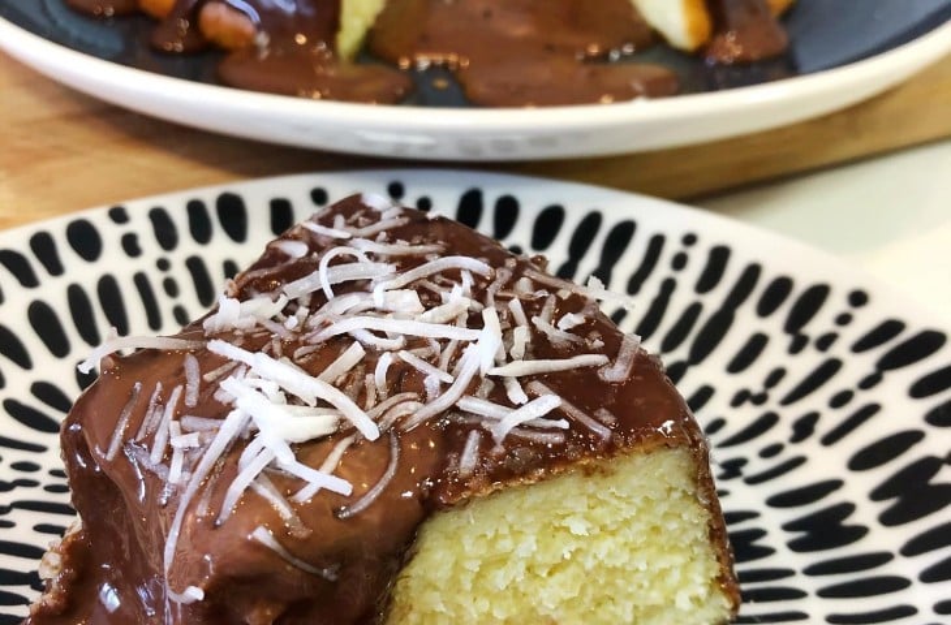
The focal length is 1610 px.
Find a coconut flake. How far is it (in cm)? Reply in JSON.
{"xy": [199, 477], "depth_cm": 18.4}
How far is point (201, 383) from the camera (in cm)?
19.5
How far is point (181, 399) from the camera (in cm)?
19.3
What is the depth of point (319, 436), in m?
0.187
